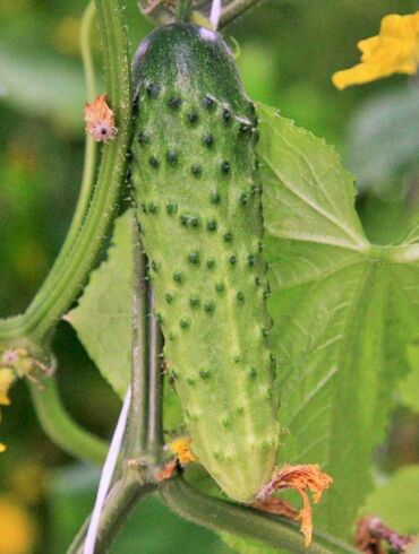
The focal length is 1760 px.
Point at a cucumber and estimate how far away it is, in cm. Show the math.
Location: (206, 248)
Edges: (176, 24), (244, 502)
Size in the image = √((244 − 176)² + (502 − 24)²) = 483 px
True size ≈ 11.3 cm
Depth = focal length × true size ÷ size in the image = 1760 × 11.3 ÷ 483 = 41.2 cm
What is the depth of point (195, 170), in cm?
41.0
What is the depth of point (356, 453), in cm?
48.3
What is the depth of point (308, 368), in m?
0.470
